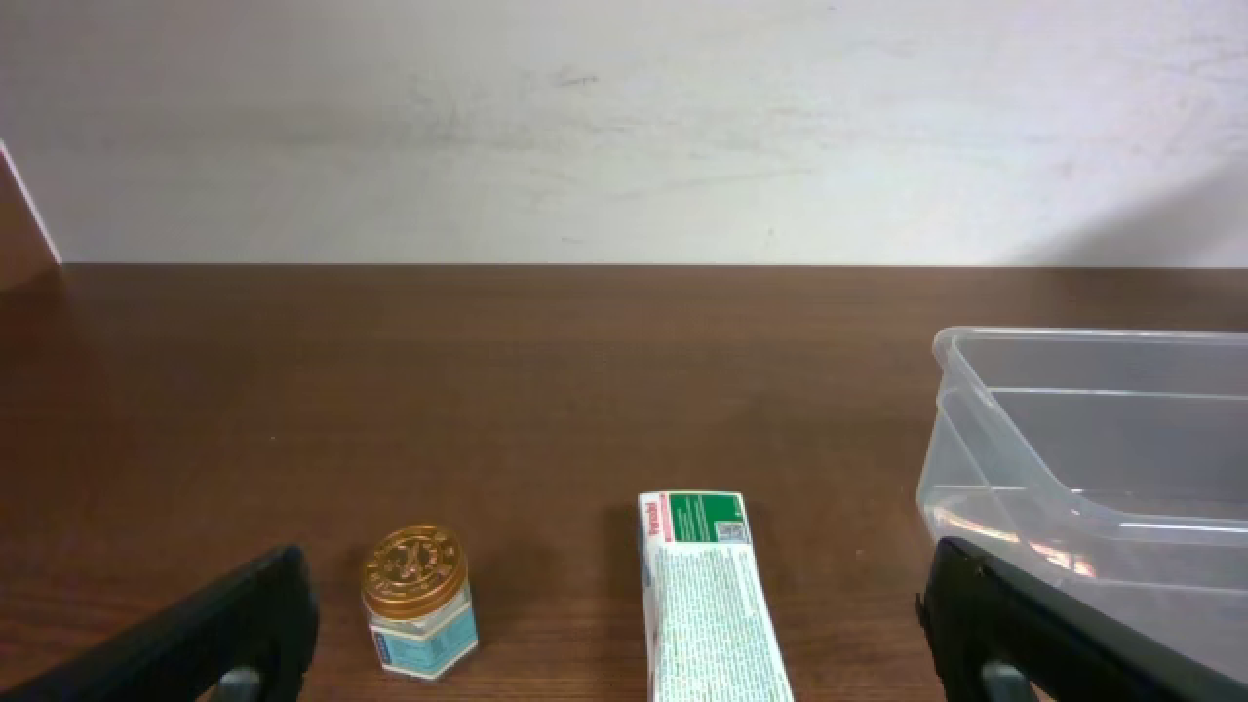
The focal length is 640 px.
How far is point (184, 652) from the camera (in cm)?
6.8
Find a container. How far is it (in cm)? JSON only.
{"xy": [1085, 470], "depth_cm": 34.5}
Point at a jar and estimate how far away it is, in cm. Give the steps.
Location: (418, 597)
Edges: (364, 611), (469, 596)
Apparent size = √((469 - 364)² + (611 - 596)²) = 106 px
True size ≈ 3.9 cm
Depth = focal length · true size / apparent size = 640 · 3.9 / 106 = 23.5 cm
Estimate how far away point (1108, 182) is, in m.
0.59
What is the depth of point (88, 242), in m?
0.63
